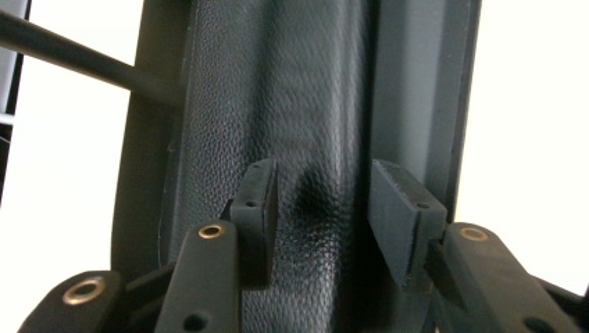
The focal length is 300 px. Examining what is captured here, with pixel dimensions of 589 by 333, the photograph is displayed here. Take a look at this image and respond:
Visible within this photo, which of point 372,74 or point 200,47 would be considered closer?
point 372,74

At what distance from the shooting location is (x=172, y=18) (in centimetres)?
16.6

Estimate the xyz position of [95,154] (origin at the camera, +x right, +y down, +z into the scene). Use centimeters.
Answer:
(-14.7, -0.9, 22.0)

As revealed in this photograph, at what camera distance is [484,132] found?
0.372 ft

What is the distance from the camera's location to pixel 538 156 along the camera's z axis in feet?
0.346

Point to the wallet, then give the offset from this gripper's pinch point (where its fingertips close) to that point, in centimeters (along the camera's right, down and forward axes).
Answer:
(313, 104), offset (-0.3, -3.0, -0.6)

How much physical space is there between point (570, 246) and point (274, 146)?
0.348ft

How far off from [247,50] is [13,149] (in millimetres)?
273

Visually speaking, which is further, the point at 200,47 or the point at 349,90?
the point at 200,47

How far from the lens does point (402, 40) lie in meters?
0.123

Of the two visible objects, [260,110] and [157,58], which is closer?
[260,110]

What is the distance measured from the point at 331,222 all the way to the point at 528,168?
2.93 inches

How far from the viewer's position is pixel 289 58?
12.0 centimetres

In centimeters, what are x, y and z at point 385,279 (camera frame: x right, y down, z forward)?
(2.9, 3.6, 9.6)

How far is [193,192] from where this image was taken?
136 millimetres

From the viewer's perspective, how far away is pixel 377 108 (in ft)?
0.403

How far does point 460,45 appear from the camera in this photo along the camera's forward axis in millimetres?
114
